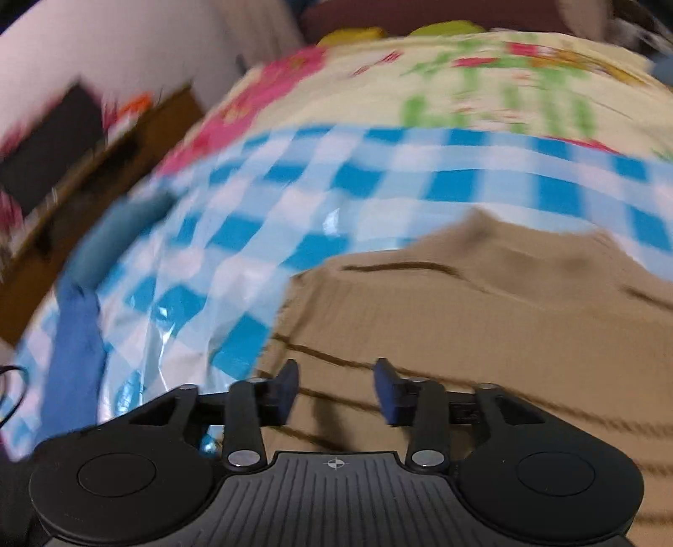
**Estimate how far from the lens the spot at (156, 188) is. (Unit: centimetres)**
61 cm

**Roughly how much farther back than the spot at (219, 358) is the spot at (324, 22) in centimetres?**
119 cm

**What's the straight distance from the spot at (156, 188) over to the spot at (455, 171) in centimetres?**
63 cm

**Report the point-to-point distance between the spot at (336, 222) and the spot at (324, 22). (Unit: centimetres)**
195 cm

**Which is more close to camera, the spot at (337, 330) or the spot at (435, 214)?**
the spot at (337, 330)

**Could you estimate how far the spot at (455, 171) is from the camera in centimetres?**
30 cm

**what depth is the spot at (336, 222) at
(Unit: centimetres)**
31 cm

